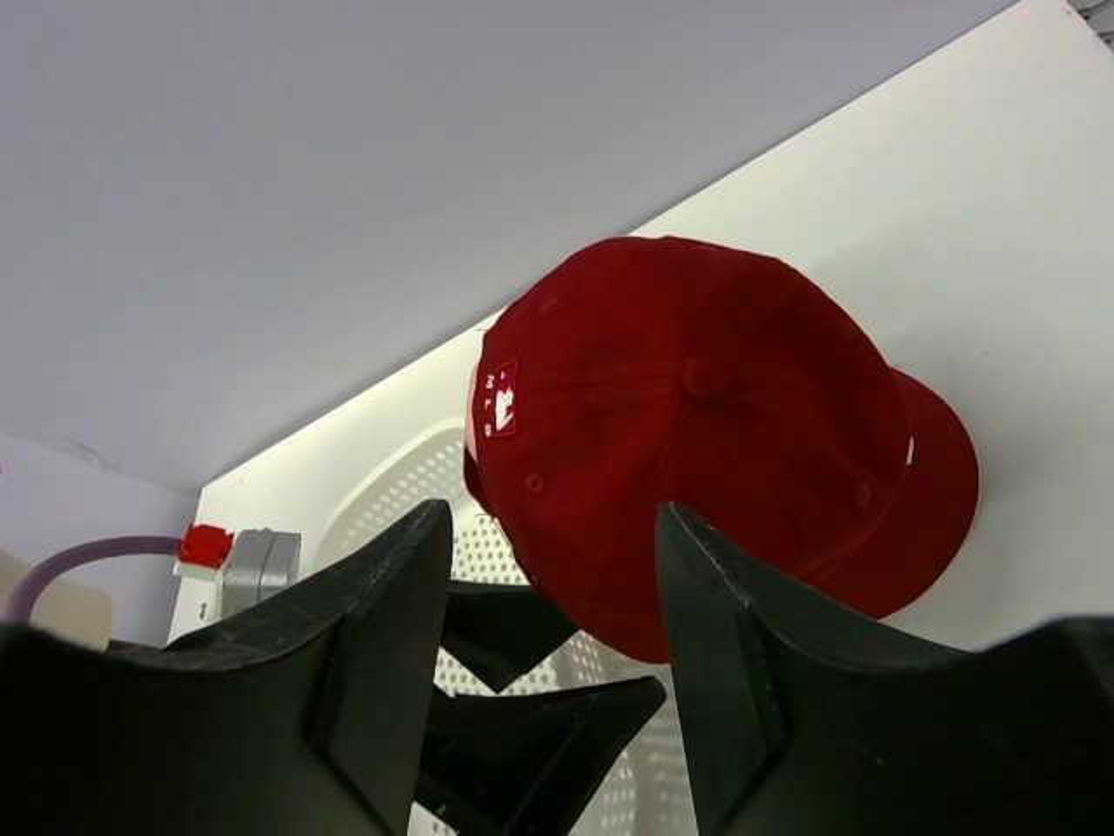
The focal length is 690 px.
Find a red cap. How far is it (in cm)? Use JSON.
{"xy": [697, 436], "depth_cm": 23.7}
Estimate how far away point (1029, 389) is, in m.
0.372
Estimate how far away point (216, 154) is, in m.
0.562
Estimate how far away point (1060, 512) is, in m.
0.341
